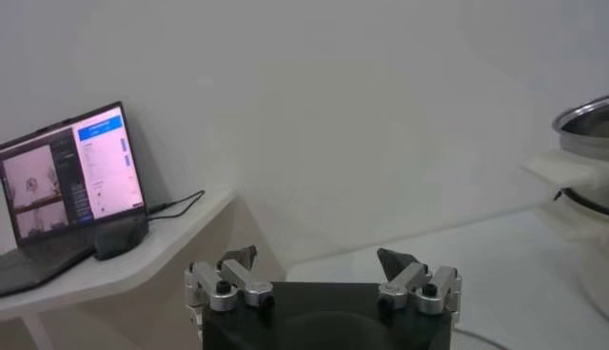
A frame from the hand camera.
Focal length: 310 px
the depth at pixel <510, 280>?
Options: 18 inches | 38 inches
18 inches

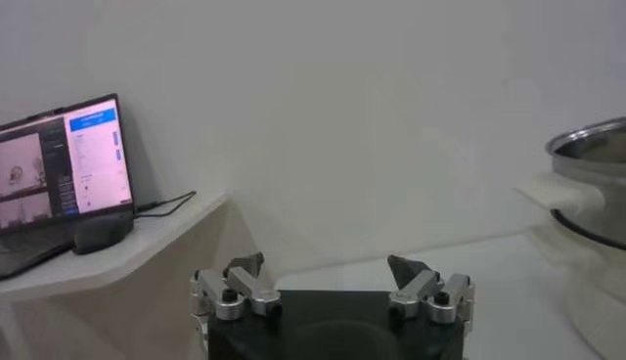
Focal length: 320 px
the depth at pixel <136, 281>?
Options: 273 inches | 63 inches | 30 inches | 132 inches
30 inches

